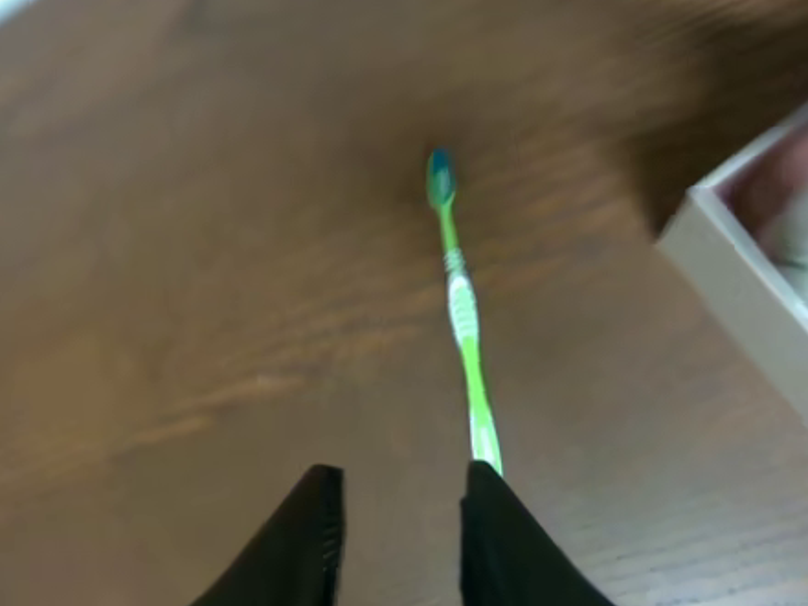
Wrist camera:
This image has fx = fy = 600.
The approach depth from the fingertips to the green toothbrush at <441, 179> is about 0.25 metres.
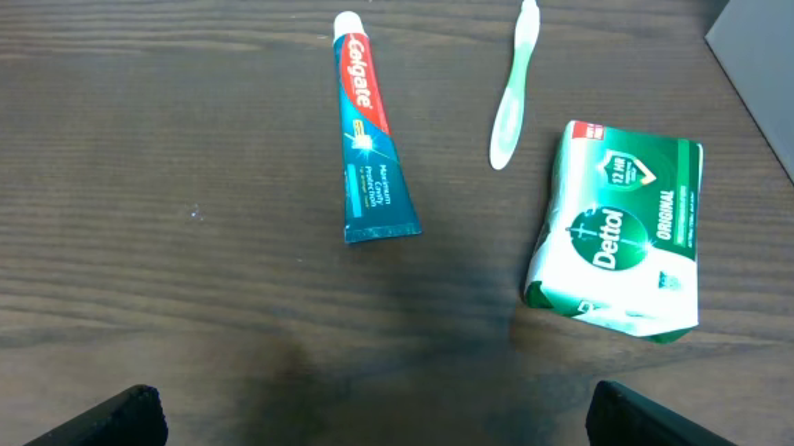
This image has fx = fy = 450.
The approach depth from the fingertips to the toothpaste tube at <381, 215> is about 0.12 metres.
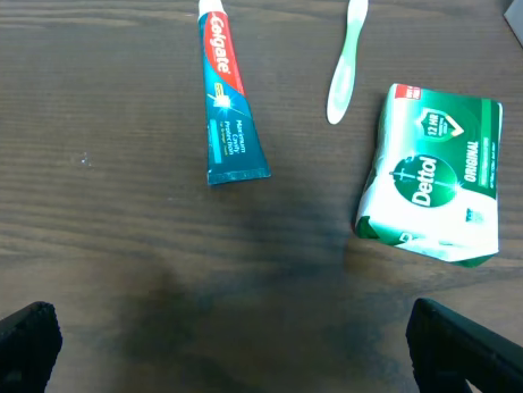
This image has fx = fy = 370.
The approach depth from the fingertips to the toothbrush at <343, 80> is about 0.16 metres.
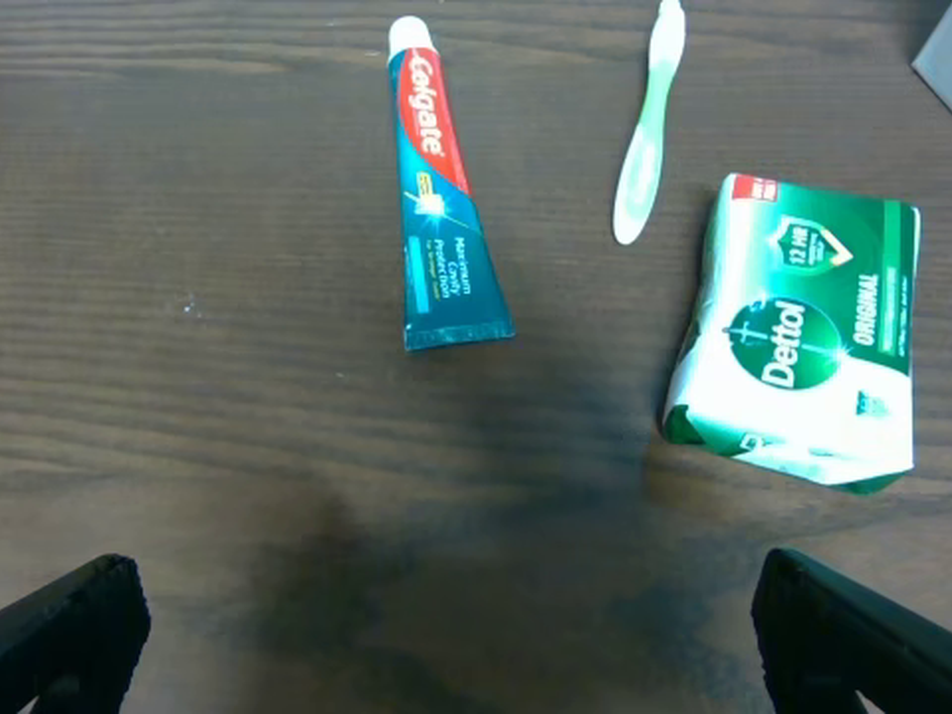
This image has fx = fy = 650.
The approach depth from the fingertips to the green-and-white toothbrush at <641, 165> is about 0.16 metres.
